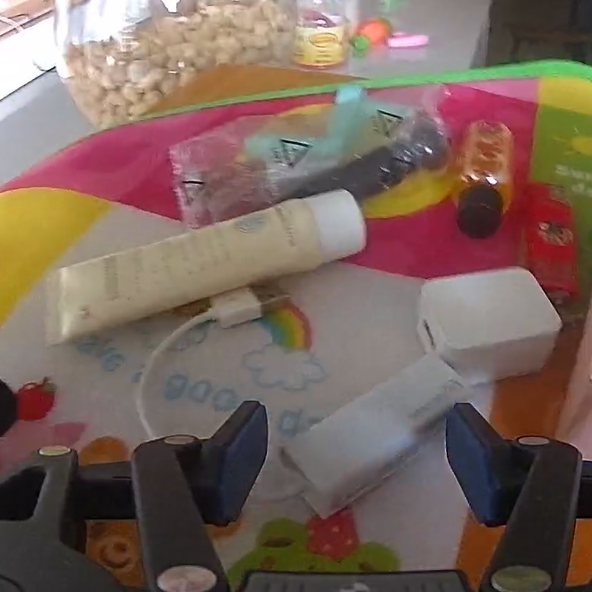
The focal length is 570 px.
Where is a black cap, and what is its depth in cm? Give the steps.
Location: (479, 208)
Edge pixels: (480, 184), (480, 238)
Size in pixels = 238 - 184 = 54 px
Physical size ≈ 2.4 cm
Distance = focal length * physical size / size in pixels = 570 * 2.4 / 54 = 25.3 cm
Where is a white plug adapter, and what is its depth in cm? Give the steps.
Location: (361, 441)
Edge pixels: (358, 397), (400, 465)
Size in pixels = sqrt((400 - 358)^2 + (465 - 397)^2) = 80 px
Physical size ≈ 2.3 cm
Distance = focal length * physical size / size in pixels = 570 * 2.3 / 80 = 16.4 cm
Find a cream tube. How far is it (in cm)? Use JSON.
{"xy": [298, 235], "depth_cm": 21.3}
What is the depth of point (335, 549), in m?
0.146
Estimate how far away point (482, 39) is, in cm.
90.4
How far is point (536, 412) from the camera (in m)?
0.181
